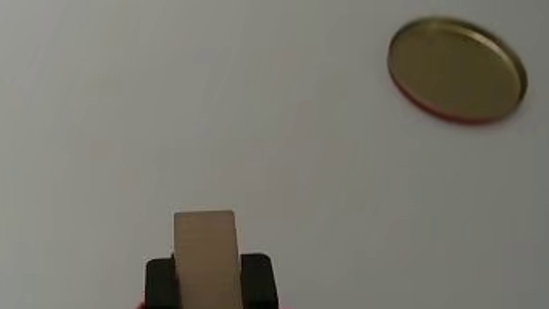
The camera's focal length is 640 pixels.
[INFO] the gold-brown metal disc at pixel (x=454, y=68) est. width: 6.3 cm
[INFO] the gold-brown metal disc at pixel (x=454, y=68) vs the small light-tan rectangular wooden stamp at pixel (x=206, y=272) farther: the gold-brown metal disc
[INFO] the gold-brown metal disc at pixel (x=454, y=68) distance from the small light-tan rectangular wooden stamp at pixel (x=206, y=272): 18.2 cm
